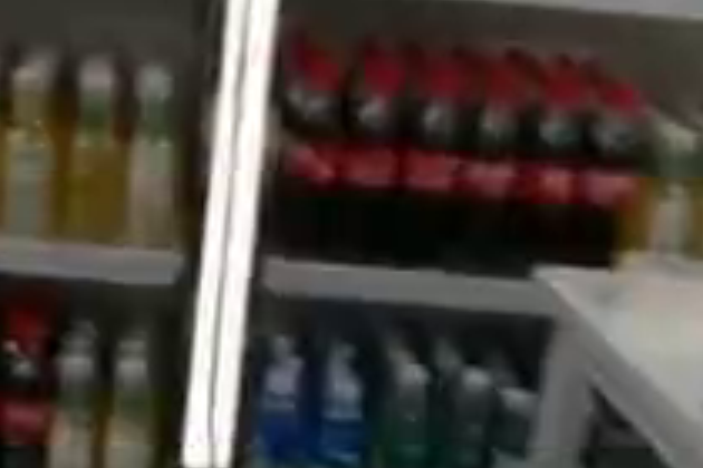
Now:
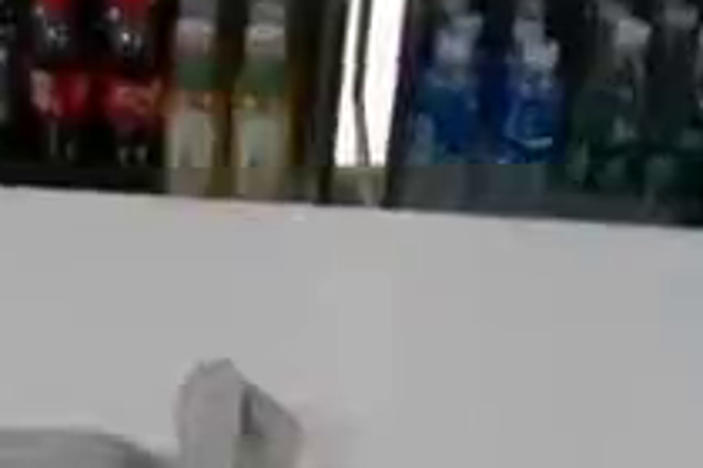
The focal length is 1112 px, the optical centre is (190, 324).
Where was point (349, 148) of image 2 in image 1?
[198, 460]
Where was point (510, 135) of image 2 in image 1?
[326, 451]
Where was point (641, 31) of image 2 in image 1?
[421, 373]
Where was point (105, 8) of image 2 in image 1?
[4, 343]
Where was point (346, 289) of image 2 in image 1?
out of view
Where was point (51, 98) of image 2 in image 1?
out of view
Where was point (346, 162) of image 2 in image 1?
out of view
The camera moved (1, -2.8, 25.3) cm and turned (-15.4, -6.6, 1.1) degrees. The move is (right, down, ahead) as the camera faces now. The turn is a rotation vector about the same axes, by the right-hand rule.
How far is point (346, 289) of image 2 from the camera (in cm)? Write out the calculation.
Match in image 1: out of view, so can't triangulate
Depth ≈ 31.5 cm
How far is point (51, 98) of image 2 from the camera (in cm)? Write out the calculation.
Match in image 1: out of view, so can't triangulate
Depth ≈ 112.7 cm
